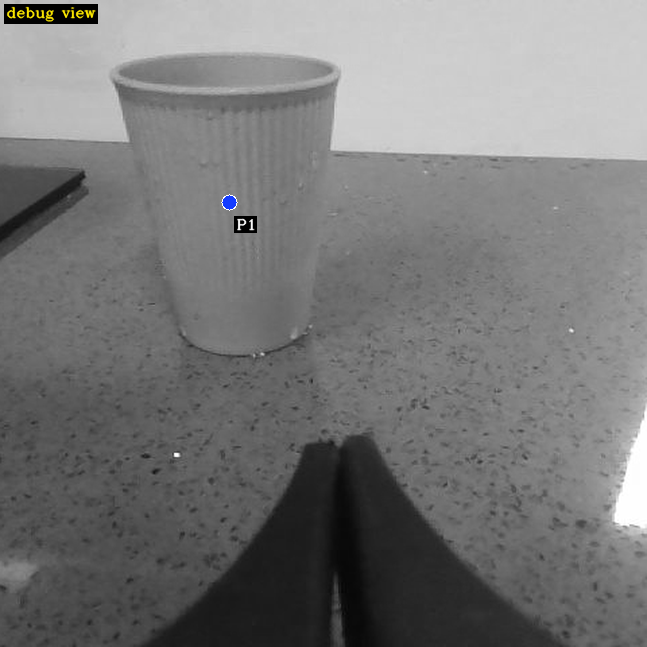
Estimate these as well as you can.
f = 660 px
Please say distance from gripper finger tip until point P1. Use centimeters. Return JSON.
{"value_cm": 14.0}
